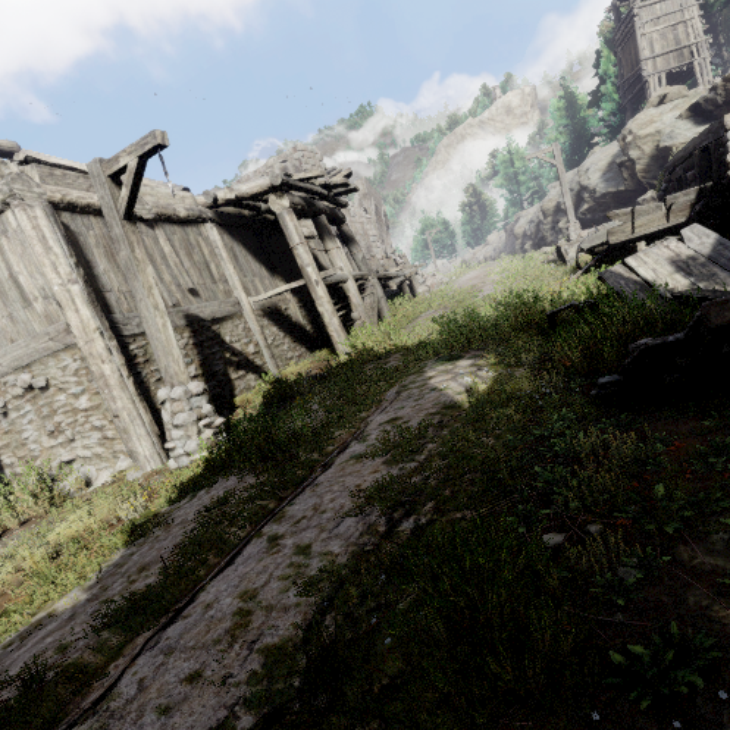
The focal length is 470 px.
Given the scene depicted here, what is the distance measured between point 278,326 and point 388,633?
12.3 meters

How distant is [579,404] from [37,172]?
31.8 ft

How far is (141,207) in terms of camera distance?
422 inches

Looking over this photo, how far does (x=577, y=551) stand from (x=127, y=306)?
914 centimetres

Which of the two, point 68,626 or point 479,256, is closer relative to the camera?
point 68,626

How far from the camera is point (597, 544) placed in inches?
99.5

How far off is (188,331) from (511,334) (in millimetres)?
6873

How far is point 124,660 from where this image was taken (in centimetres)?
311

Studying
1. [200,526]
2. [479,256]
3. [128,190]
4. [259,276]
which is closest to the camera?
[200,526]

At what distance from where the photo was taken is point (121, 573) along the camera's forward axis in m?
4.31

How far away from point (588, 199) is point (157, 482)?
2642 cm

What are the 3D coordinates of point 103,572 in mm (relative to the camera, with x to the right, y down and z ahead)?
(-2386, 1912, 4384)

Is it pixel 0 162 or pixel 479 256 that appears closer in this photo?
pixel 0 162

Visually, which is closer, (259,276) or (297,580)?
(297,580)

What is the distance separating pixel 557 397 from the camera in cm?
490

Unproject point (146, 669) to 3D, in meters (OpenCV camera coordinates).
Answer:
(-1.35, 1.89, 2.91)

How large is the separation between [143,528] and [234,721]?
3.22 m

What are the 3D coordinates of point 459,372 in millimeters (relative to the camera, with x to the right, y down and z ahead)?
(1428, 124, 6990)

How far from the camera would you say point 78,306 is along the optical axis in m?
8.17

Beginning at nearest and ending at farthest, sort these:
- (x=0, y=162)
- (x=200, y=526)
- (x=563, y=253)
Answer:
(x=200, y=526) → (x=0, y=162) → (x=563, y=253)

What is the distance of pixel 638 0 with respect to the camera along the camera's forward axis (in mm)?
26513

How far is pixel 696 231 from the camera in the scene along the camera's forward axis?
255 inches

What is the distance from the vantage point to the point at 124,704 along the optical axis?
105 inches
